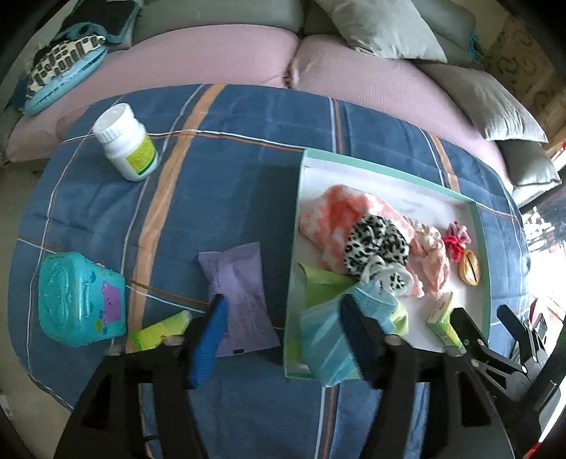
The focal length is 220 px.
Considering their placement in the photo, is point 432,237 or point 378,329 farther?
point 432,237

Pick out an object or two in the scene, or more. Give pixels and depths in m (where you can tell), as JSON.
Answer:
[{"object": "mask", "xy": [325, 339], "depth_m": 0.143}, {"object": "white pill bottle", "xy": [126, 141], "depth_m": 0.171}, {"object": "teal box", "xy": [78, 300]}, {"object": "small green pack", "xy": [159, 332], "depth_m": 0.159}, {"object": "purple packet", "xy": [244, 297], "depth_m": 0.184}]

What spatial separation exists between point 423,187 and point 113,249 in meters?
0.398

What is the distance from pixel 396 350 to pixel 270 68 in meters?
0.529

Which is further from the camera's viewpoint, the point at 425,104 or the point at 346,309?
the point at 425,104

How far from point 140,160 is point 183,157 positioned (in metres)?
0.056

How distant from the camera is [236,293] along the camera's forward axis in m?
0.182

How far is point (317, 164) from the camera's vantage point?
240 millimetres

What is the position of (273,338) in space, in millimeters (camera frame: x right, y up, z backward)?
(-7, -82, -176)

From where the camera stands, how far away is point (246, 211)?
22.6 cm

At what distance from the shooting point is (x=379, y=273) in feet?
0.490

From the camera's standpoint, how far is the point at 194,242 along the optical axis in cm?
21.0

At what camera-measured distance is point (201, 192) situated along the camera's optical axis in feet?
0.745

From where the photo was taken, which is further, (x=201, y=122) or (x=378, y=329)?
(x=201, y=122)

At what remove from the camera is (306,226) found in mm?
206

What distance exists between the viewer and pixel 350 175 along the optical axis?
0.247 m

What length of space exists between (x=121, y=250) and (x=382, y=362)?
0.845ft

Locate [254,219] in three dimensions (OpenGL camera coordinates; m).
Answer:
(-0.028, 0.025, -0.224)
